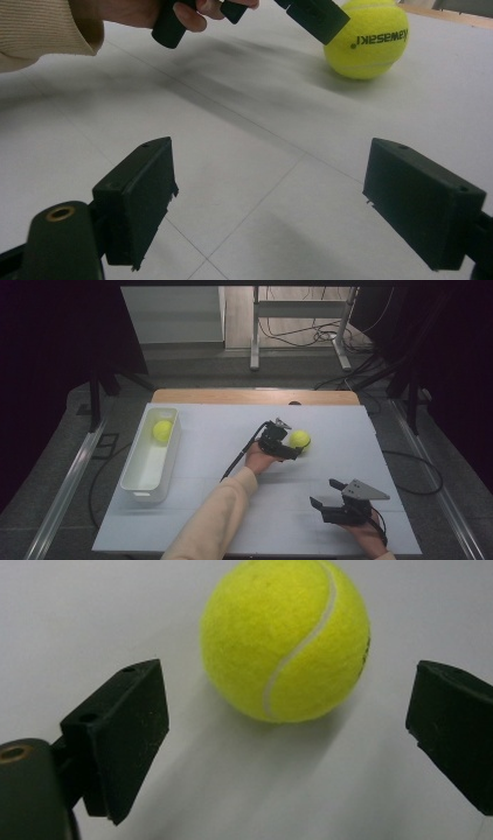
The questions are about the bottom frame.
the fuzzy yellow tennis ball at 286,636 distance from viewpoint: 9 cm
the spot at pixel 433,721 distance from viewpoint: 9 cm
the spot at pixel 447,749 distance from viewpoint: 8 cm
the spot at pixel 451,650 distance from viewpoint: 18 cm
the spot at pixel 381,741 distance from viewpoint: 14 cm
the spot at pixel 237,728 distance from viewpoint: 14 cm
